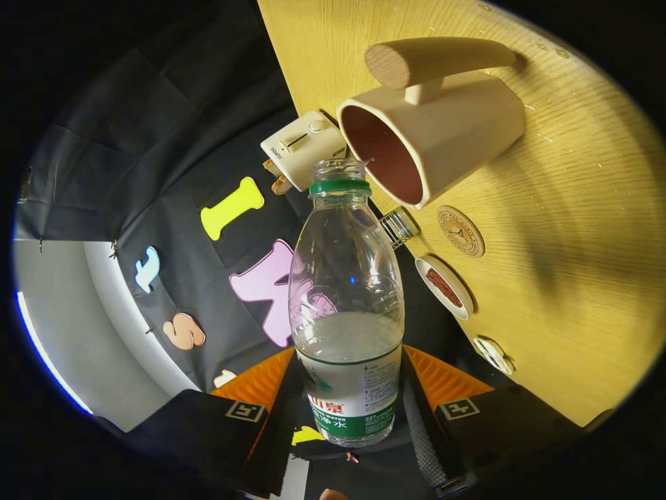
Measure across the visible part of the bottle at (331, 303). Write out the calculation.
True size: about 5.6 cm
Endpoints: (289, 307), (403, 298)
Apparent size = sqrt((403 - 289)^2 + (307 - 298)^2) = 114 px
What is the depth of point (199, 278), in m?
0.787
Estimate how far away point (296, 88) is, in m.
0.442
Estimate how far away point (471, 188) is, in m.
0.258
